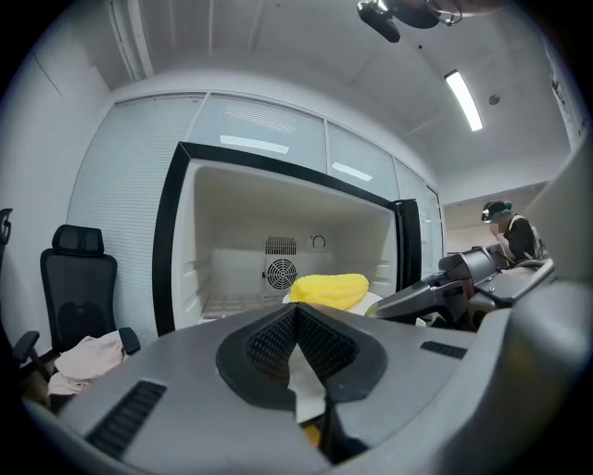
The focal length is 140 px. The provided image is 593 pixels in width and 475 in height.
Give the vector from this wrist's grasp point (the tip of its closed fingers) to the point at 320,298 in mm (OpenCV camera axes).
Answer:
(19, 20, 45)

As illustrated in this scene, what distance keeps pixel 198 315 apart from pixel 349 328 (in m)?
0.193

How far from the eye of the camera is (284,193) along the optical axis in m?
0.193

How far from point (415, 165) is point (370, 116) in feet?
3.798

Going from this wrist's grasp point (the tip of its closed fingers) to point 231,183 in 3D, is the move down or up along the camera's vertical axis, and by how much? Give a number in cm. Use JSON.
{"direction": "up", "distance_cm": 11.7}

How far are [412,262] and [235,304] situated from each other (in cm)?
36.6

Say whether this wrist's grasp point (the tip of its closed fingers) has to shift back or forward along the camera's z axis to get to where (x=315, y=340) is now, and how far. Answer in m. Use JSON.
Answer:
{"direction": "back", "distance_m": 0.030}

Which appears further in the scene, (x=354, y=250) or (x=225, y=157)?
(x=354, y=250)

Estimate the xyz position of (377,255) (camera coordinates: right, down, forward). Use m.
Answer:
(0.188, 0.047, 0.298)

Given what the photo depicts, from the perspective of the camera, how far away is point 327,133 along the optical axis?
1.117 m

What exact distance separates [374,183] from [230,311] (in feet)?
5.160

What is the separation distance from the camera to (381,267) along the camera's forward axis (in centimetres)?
28.7

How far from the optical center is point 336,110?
47.64 inches

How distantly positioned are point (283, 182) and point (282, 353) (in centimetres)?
16.8

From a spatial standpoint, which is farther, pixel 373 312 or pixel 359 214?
pixel 359 214

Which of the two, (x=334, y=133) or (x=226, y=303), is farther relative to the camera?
(x=334, y=133)

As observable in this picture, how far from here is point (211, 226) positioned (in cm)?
26.0

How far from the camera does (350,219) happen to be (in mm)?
321

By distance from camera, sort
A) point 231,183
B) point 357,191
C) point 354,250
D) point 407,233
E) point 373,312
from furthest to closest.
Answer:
point 354,250 → point 407,233 → point 357,191 → point 231,183 → point 373,312

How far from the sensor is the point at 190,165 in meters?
0.115

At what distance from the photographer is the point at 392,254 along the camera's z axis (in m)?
0.267

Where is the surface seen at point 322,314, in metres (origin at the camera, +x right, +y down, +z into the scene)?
(0.017, 0.053, 0.085)

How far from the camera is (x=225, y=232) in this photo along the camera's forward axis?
0.306m

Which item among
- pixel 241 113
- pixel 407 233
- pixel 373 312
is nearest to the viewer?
pixel 373 312

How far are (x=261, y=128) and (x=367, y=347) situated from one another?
124.2 centimetres

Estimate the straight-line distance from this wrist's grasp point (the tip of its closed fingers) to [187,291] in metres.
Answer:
0.126

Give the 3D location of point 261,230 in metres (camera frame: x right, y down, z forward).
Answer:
(-0.089, -0.012, 0.347)
